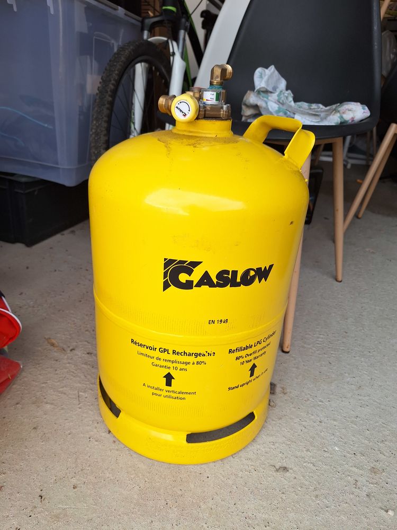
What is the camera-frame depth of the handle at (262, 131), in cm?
51.7
